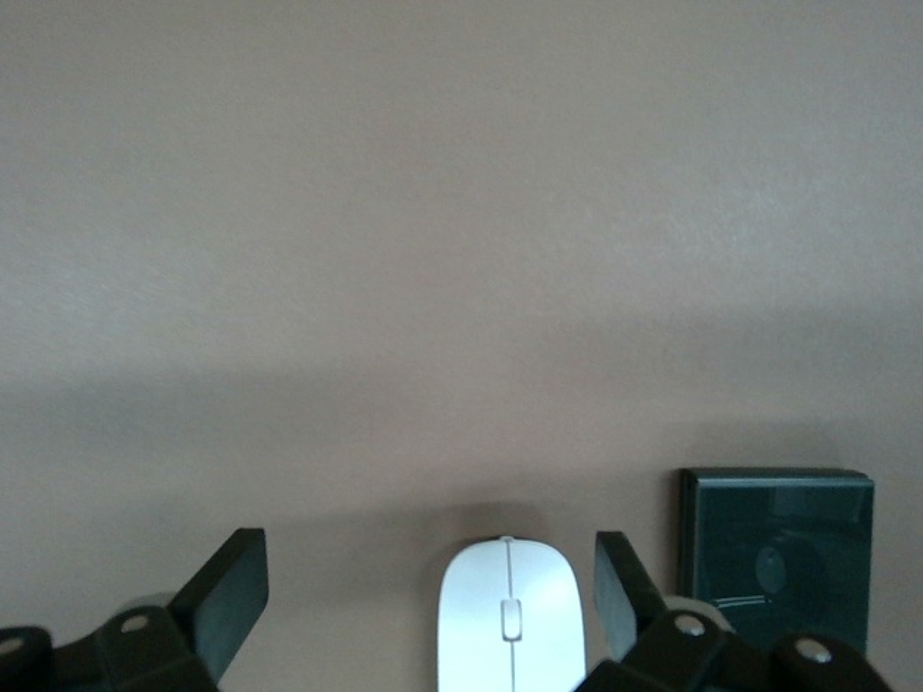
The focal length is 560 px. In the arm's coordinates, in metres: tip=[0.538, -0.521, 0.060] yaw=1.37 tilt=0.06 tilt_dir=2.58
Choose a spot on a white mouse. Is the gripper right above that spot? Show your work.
White mouse: pixel (509, 623)
Going straight down, the gripper lands at: (437, 498)
Offset right in the picture ~ 0.027 m
Offset up in the picture ~ -0.044 m
Picture right, in the arm's axes = (cos(yaw), sin(yaw)) = (cos(1.37), sin(1.37)) = (0.199, 0.980)
Picture up, in the arm's axes = (-sin(yaw), cos(yaw)) = (-0.980, 0.199)
Move = offset right * picture right + offset up * picture up = 0.027 * (0.199, 0.980) + (-0.044) * (-0.980, 0.199) = (0.048, 0.018) m
Target = tip + move = (0.538, -0.521) + (0.048, 0.018) = (0.586, -0.503) m
Length of the move = sqrt(0.048**2 + 0.018**2) = 0.051 m
Lined up (within 0.02 m)? 0.051 >= 0.02, so no
